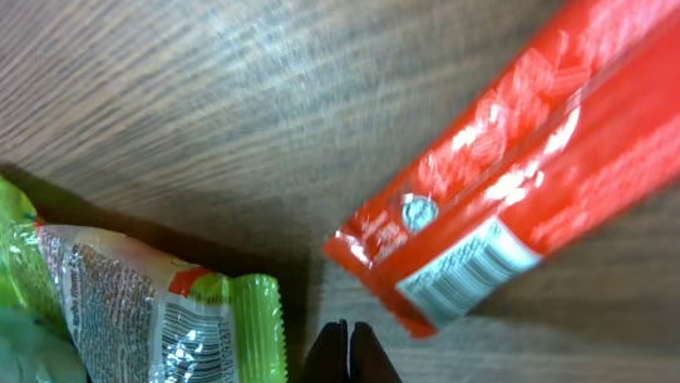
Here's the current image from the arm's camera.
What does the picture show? A red packet and a green packet, both with barcodes, lie on a wood-grain surface, with dark gripper tips at the bottom edge.
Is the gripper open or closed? Closed, or nearly so
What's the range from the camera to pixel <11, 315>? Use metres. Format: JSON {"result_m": 0.174}
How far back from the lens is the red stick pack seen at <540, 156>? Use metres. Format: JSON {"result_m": 0.068}
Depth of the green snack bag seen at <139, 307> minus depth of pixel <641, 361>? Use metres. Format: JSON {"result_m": 0.035}
